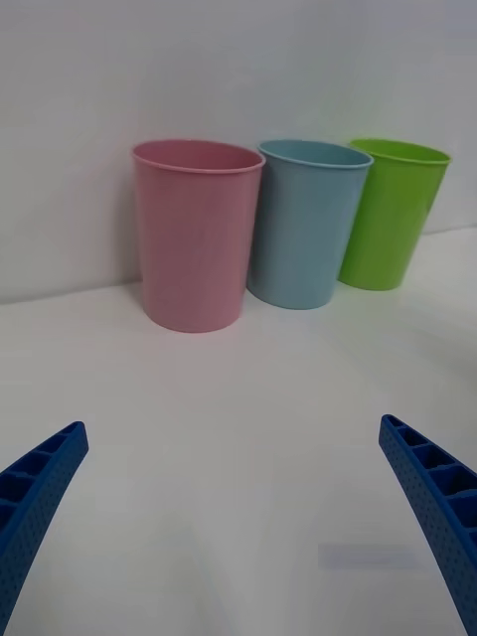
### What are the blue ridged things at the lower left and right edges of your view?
Your gripper's fingers

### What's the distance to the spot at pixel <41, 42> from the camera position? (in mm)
430

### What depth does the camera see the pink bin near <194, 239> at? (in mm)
470

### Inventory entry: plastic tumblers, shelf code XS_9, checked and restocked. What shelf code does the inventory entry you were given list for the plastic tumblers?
XS_9

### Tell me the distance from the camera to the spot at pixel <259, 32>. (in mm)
515

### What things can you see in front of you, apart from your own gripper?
Three cups or bins on a white surface

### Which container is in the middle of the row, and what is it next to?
The light blue container is between the pink one and the green one.

